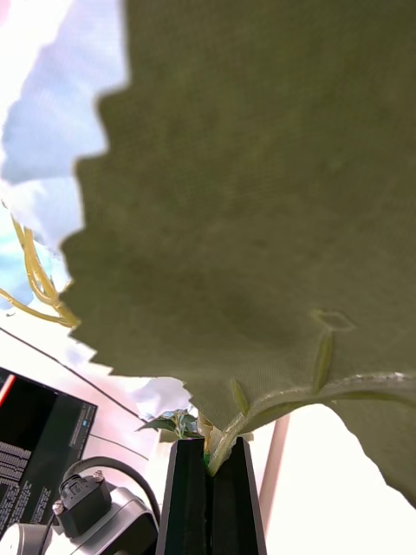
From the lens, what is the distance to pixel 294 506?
48.3cm

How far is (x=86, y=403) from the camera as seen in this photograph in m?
1.97

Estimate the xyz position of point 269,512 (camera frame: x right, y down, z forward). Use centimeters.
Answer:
(10.1, 36.1, 52.1)

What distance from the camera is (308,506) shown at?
1.515 feet

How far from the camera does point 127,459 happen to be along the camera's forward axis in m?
2.00

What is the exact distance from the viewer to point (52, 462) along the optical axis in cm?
170.2

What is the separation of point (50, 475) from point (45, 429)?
0.721ft

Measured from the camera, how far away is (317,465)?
0.48m

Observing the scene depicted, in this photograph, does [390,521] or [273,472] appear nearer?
[390,521]

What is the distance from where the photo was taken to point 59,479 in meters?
1.68

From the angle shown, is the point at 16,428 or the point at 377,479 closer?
the point at 377,479

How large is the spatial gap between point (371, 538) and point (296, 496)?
0.13 meters

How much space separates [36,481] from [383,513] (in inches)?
68.74

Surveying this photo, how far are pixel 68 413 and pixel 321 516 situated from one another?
175.5 centimetres

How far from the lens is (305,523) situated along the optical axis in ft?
1.49

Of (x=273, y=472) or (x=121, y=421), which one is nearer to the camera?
(x=273, y=472)

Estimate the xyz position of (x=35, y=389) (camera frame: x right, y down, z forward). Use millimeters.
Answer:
(-907, 601, 1830)

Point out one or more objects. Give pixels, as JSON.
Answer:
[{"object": "blue flower", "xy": [52, 113]}, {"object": "broad leaf", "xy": [259, 200]}]
